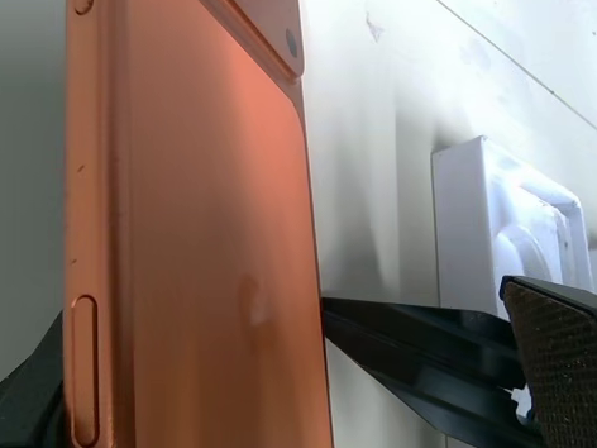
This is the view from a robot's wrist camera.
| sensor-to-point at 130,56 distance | 6.6 cm. |
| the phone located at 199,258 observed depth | 8.0 cm. |
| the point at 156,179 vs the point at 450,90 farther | The point at 450,90. |
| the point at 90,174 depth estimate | 6.0 cm. |
